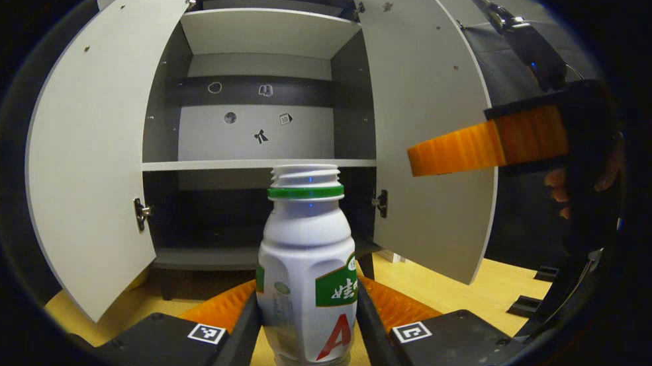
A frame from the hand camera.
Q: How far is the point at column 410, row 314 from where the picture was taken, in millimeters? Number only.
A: 83
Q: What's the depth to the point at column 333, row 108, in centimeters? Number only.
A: 67.9
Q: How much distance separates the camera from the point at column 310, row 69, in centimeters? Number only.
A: 64.6
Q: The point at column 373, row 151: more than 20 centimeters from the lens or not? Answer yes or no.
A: Yes
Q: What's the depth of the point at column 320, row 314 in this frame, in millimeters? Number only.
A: 88
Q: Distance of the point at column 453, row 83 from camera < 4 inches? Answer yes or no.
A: No
